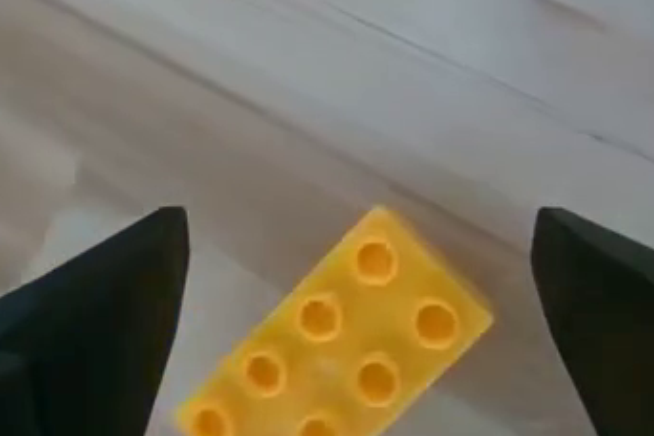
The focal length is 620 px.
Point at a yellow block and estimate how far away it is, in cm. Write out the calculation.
Pixel: (335, 345)
Edges: (274, 310), (391, 426)
Span in the image = √((391 − 274)² + (426 − 310)²) = 165 px
True span ≈ 3.2 cm
Distance = focal length × true span ÷ span in the image = 620 × 3.2 ÷ 165 = 12.0 cm
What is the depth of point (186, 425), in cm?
12.8
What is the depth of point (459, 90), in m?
0.142
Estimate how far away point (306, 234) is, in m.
0.149
